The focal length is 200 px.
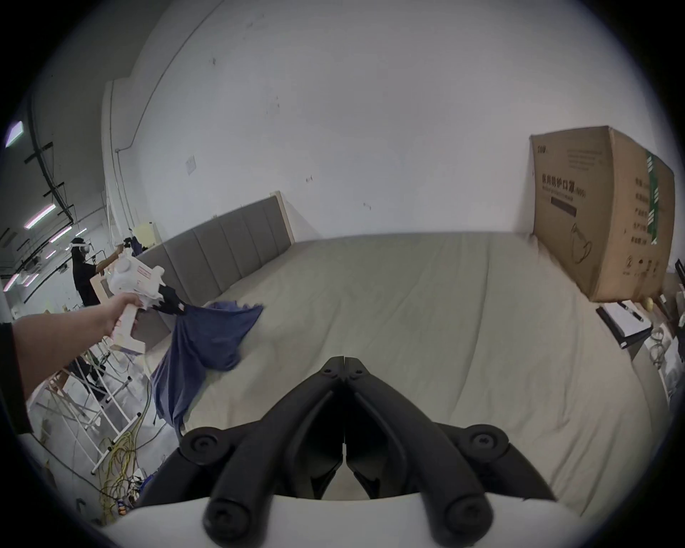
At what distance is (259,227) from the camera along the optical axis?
3.706 feet

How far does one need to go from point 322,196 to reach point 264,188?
47.6cm

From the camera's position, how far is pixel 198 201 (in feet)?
5.585

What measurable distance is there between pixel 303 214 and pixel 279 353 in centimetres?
102.7

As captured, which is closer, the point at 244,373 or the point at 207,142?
the point at 244,373

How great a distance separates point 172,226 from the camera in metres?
2.251

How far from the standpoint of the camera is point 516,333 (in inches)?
13.00

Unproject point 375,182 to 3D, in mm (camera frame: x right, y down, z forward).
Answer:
(178, -491, 1010)

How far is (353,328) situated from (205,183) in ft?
6.502

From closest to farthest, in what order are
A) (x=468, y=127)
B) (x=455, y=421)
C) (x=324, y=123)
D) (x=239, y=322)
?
(x=455, y=421), (x=239, y=322), (x=468, y=127), (x=324, y=123)

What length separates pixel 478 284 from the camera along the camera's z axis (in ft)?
1.688

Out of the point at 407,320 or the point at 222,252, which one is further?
the point at 222,252

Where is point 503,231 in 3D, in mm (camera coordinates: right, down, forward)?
(844, -227, 826)

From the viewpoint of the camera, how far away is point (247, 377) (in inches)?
16.17

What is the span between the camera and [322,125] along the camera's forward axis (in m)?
0.941

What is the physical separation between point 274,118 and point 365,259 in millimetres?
1086

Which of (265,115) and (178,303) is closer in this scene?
(178,303)

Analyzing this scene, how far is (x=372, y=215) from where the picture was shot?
1111 millimetres

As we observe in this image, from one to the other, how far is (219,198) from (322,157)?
1.117 metres

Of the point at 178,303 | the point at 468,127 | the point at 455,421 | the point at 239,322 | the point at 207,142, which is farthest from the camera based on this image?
the point at 207,142

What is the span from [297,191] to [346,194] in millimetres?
351

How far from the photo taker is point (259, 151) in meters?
1.172

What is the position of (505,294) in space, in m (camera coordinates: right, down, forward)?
(0.454, 0.056, 0.445)
